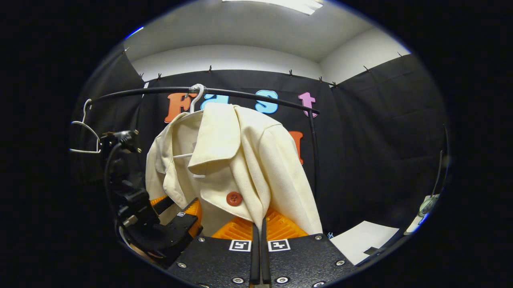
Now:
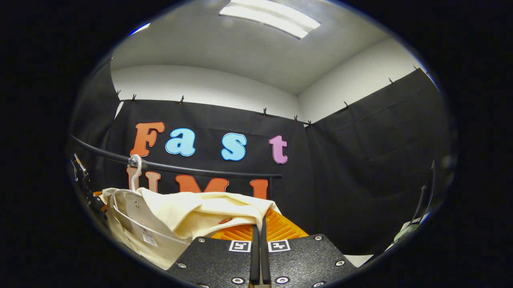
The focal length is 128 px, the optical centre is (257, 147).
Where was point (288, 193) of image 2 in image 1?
[321, 145]
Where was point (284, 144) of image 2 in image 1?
[313, 100]
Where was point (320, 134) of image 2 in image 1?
[345, 93]
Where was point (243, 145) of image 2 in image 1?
[275, 100]
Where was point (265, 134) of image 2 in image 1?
[294, 91]
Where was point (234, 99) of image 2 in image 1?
[257, 65]
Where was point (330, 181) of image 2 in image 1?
[358, 137]
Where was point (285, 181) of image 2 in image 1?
[317, 133]
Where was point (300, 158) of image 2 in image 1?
[329, 113]
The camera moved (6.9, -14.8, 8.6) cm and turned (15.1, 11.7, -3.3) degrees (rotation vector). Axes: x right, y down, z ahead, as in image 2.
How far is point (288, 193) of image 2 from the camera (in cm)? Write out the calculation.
Same point in image 1: (321, 145)
Lens distortion: too large to triangulate
Estimated depth ~ 101.5 cm
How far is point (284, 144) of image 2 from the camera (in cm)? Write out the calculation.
Same point in image 1: (313, 100)
Lens distortion: too large to triangulate
Estimated depth ~ 119.6 cm
